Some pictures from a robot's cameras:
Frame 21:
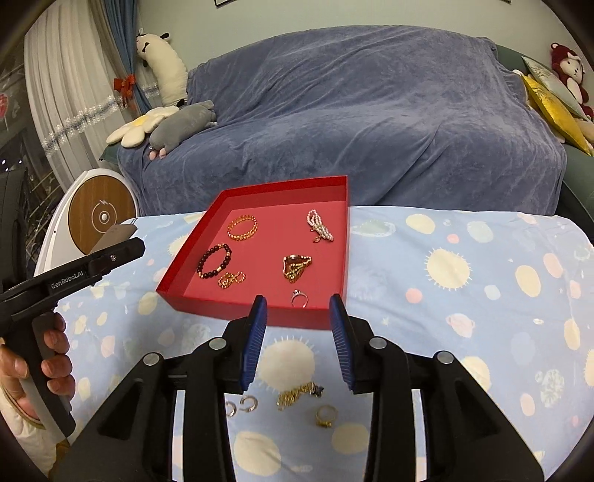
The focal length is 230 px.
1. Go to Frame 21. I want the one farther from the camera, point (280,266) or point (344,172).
Point (344,172)
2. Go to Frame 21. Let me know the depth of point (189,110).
41.4 in
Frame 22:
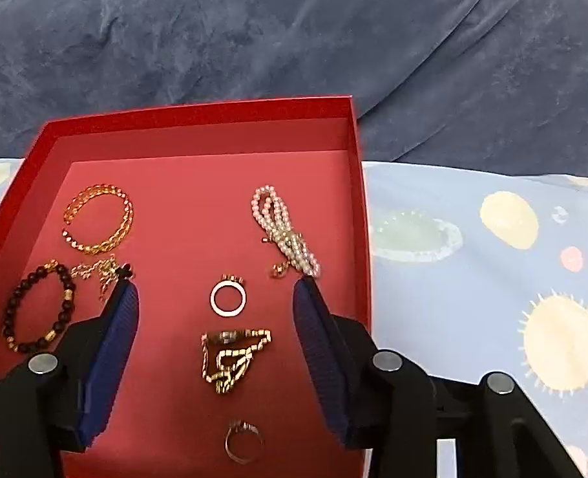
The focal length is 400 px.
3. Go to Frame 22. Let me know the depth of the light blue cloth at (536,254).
9.2 in
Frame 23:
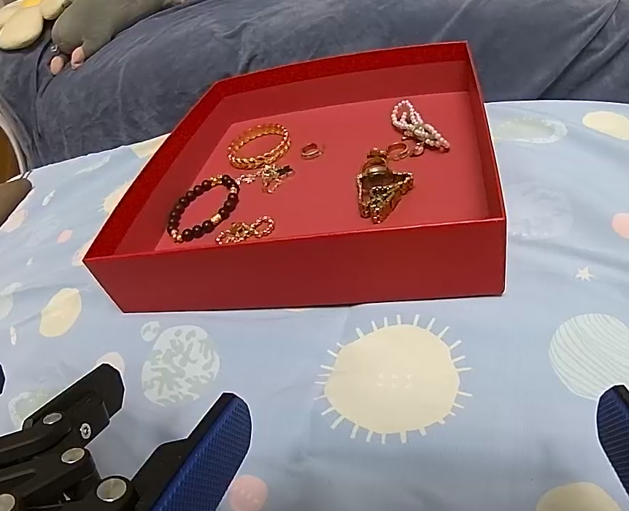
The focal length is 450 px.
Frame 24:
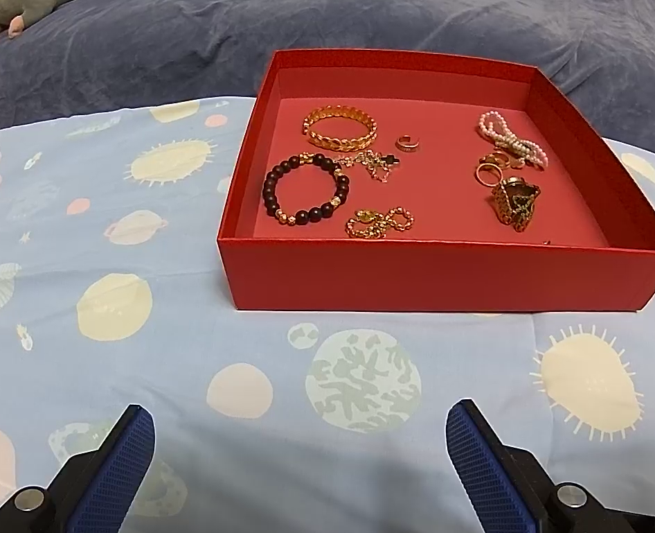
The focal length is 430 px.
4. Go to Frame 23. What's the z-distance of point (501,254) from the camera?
7.4 in
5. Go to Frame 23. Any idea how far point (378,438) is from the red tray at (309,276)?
3.3 in
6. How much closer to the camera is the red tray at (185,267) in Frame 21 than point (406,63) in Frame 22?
10.7 in
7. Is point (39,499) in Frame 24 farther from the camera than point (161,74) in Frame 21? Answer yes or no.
No
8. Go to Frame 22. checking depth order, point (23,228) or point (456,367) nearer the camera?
Point (456,367)
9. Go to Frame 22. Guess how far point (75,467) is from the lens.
6.9 in
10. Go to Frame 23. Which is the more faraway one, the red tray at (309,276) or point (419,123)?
Point (419,123)
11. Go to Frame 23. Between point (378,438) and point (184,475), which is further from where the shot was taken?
Point (378,438)
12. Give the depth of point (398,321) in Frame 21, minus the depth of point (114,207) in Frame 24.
-2.0 in
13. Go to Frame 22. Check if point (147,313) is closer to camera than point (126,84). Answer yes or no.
Yes
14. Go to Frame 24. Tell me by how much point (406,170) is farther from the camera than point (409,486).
5.6 in
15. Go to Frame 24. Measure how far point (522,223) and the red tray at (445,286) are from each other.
3.8 in
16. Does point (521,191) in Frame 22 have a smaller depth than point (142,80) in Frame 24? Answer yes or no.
Yes
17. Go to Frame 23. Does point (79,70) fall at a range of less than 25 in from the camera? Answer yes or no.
No
